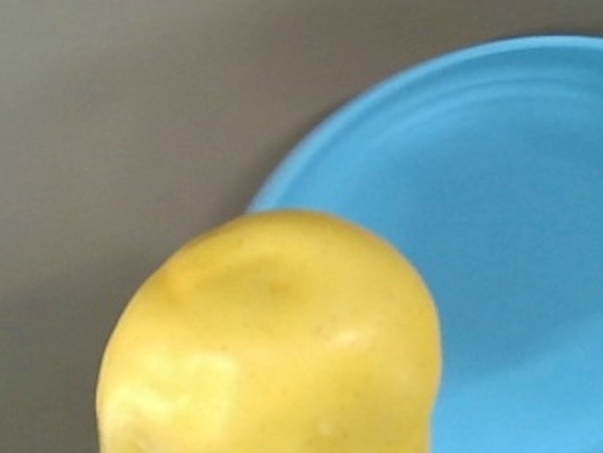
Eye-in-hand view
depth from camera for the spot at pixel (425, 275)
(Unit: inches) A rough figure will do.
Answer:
Approximately 10 inches.
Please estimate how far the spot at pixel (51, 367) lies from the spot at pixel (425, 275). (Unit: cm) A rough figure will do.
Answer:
Approximately 13 centimetres.
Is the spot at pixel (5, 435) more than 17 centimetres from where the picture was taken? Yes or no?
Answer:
Yes
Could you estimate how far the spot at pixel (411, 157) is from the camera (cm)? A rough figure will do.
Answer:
Maybe 24 centimetres.
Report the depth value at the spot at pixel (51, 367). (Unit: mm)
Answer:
That's 267 millimetres.
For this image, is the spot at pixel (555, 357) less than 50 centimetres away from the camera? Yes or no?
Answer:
Yes
